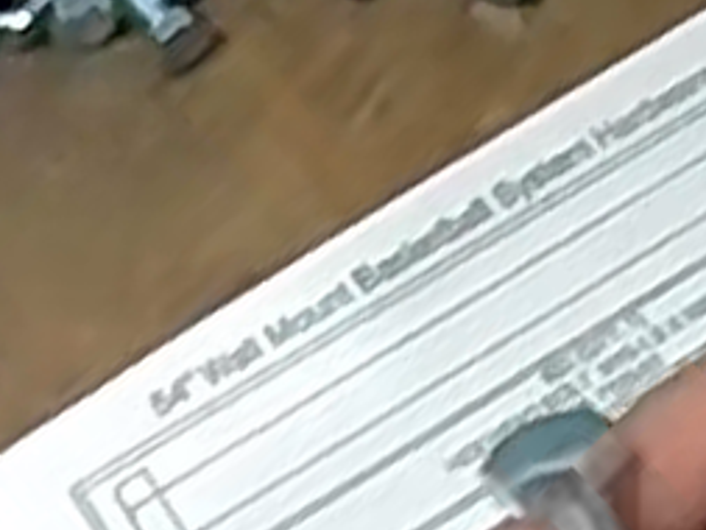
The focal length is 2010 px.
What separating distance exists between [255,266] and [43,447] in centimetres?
6.0

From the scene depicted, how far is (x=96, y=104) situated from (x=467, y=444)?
0.113 meters

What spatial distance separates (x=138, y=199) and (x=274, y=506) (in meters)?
0.080

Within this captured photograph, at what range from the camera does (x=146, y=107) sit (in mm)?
412

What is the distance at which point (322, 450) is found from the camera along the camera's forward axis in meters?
0.358

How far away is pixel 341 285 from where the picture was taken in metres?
0.369

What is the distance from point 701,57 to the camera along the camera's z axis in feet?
1.261

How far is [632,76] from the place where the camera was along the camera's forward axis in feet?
1.259

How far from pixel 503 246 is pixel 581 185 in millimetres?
20

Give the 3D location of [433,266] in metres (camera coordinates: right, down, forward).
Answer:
(0.015, 0.000, 0.370)

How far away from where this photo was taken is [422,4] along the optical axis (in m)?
0.415

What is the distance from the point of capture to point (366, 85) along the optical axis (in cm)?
40.9

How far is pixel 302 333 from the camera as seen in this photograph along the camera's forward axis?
14.43 inches

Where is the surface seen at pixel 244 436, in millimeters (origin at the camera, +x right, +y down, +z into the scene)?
(-19, 31, 359)

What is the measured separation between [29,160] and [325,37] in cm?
6.5

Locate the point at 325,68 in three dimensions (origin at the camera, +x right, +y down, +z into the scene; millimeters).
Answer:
(-6, -40, 412)

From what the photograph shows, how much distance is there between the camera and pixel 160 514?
0.354m
